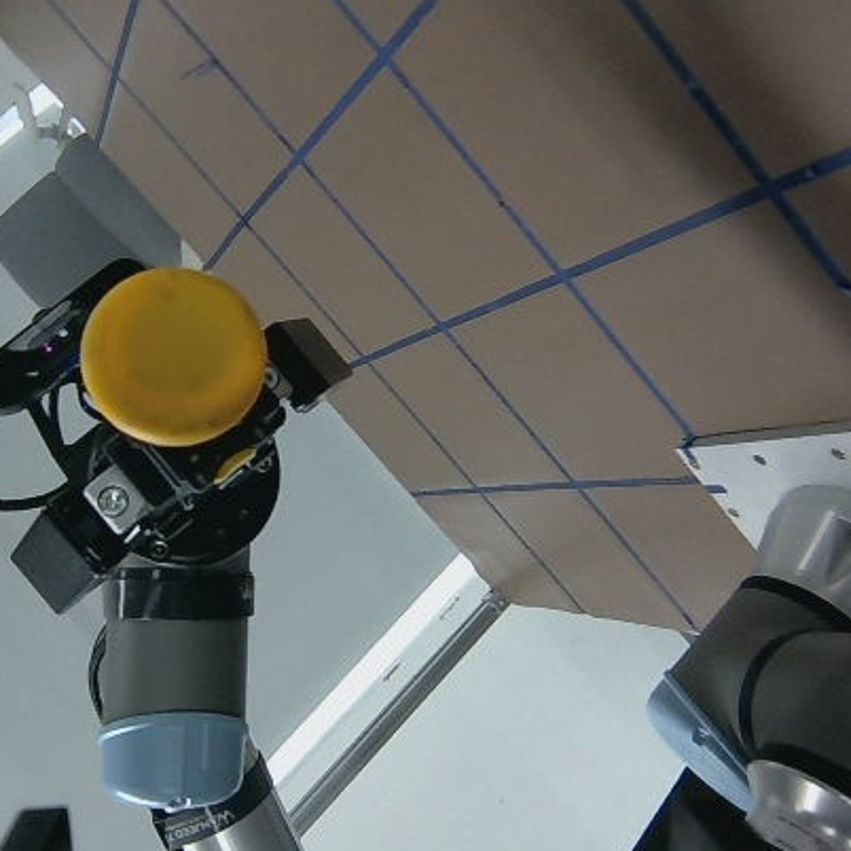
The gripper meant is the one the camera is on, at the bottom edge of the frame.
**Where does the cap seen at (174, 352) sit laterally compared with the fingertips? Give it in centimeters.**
left by 4.6

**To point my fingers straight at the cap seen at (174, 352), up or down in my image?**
up

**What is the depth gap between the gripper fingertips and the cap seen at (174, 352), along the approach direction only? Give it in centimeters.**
12.8

